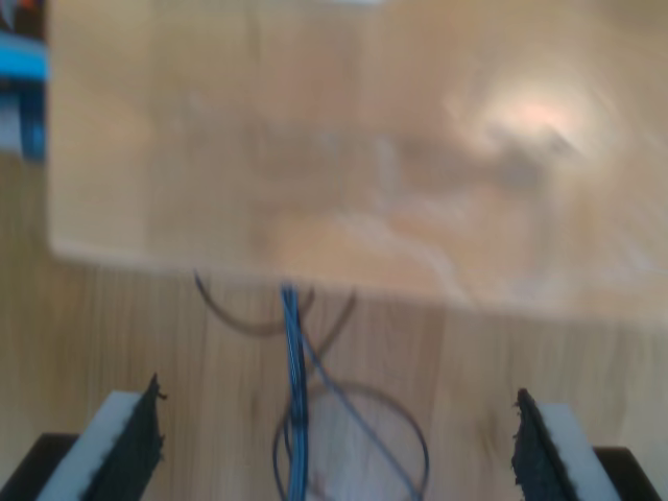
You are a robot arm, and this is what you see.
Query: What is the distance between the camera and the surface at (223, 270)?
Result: 261 millimetres
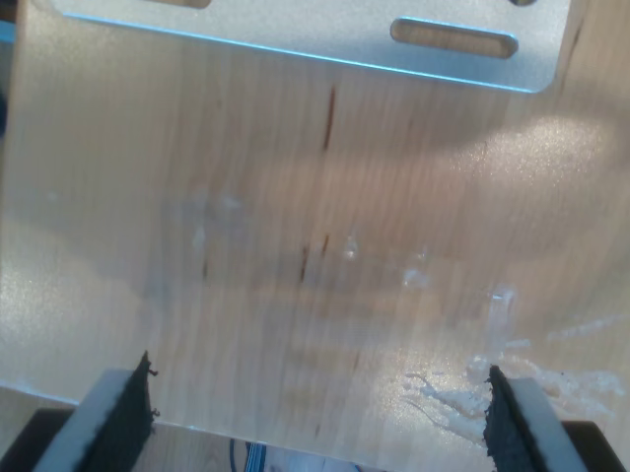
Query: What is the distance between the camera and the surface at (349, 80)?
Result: 145 millimetres
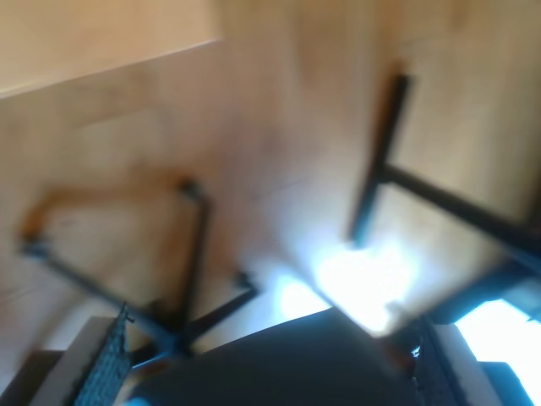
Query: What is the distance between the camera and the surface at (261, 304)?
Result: 651 millimetres
